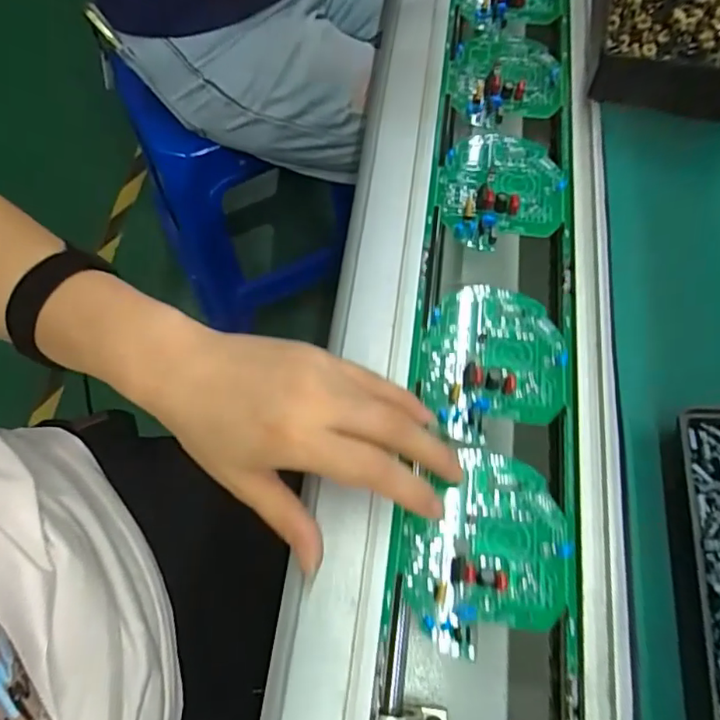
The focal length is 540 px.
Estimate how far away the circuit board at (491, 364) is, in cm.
32.0
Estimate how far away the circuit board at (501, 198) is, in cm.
37.0
